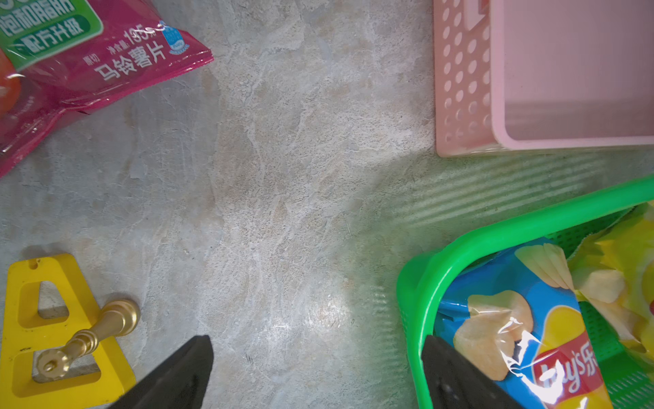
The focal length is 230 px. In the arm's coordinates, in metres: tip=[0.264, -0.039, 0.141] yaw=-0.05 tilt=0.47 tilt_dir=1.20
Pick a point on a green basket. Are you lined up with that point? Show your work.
Green basket: at (569, 220)
Going straight down, the gripper lands at: (298, 264)
Error right in the picture: about 0.172 m
Error up in the picture: about 0.043 m
Picture right, in the arm's axes = (cos(yaw), sin(yaw)) = (cos(-0.05), sin(-0.05)) = (0.999, -0.050)
Picture up, in the arm's axes = (-sin(yaw), cos(yaw)) = (0.050, 0.999)
Move = error right * picture right + error up * picture up = 0.172 * (0.999, -0.050) + 0.043 * (0.050, 0.999) = (0.174, 0.034) m
Goal = tip + move = (0.264, -0.039) + (0.174, 0.034) = (0.438, -0.005) m
Length of the move = sqrt(0.174^2 + 0.034^2) = 0.177 m
Lined up (within 0.02 m)? 0.177 >= 0.02, so no
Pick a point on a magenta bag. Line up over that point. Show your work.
Magenta bag: at (87, 51)
Going straight down, the gripper lands at: (298, 264)
Error right in the picture: about -0.135 m
Error up in the picture: about 0.145 m
Picture right, in the arm's axes = (cos(yaw), sin(yaw)) = (cos(-0.05), sin(-0.05)) = (0.999, -0.050)
Picture up, in the arm's axes = (-sin(yaw), cos(yaw)) = (0.050, 0.999)
Move = error right * picture right + error up * picture up = -0.135 * (0.999, -0.050) + 0.145 * (0.050, 0.999) = (-0.128, 0.152) m
Goal = tip + move = (0.264, -0.039) + (-0.128, 0.152) = (0.136, 0.113) m
Length of the move = sqrt((-0.128)^2 + 0.152^2) = 0.199 m
Already lined up (within 0.02 m)? 0.199 >= 0.02, so no
